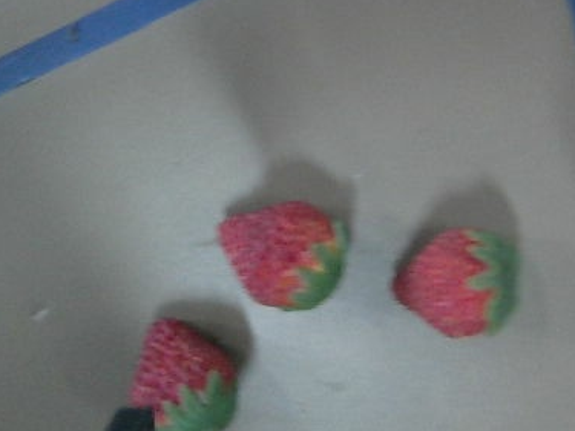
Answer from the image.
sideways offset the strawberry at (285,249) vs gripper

Left: 2.0 centimetres

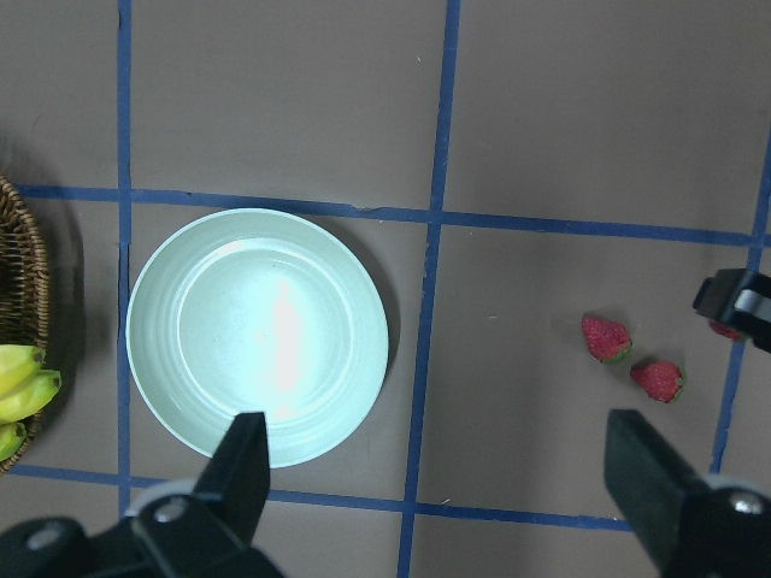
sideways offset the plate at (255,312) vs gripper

Left: 12.4 centimetres

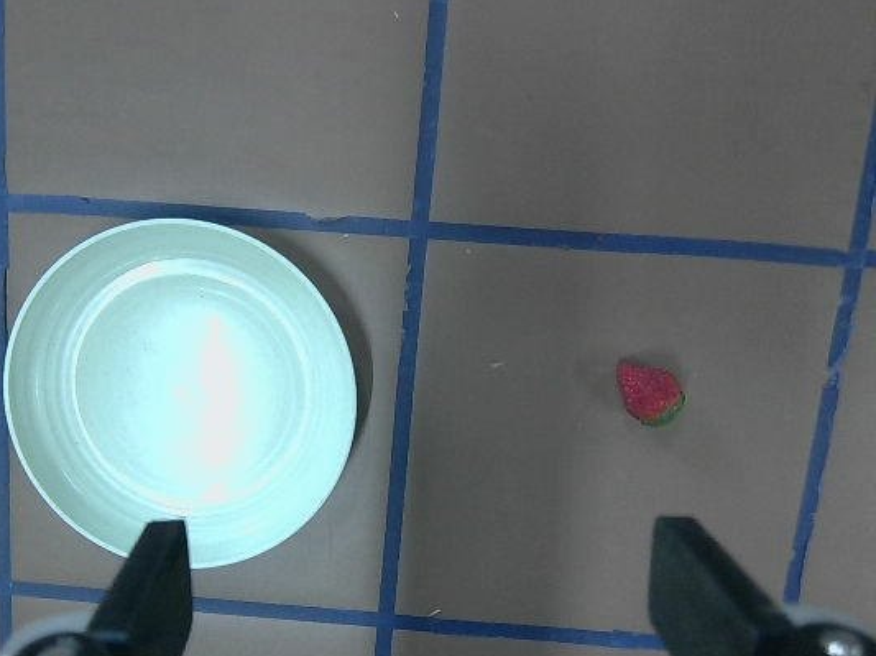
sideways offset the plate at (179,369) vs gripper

Left: 12.2 centimetres

